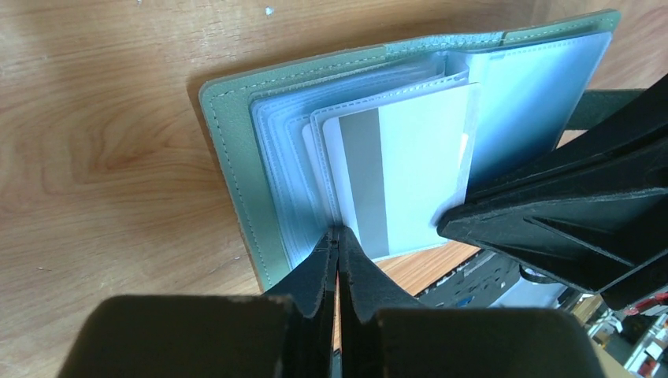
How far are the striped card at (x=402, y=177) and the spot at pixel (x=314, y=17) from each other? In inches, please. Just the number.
2.6
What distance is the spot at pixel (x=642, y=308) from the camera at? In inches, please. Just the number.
5.7
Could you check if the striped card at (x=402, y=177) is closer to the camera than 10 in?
Yes
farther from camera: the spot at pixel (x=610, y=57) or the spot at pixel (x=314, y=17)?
spot at pixel (x=610, y=57)
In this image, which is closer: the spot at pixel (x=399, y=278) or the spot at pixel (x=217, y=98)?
spot at pixel (x=217, y=98)
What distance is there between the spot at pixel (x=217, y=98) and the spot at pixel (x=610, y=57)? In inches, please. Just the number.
11.6
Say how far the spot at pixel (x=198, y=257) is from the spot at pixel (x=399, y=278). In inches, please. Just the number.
5.6
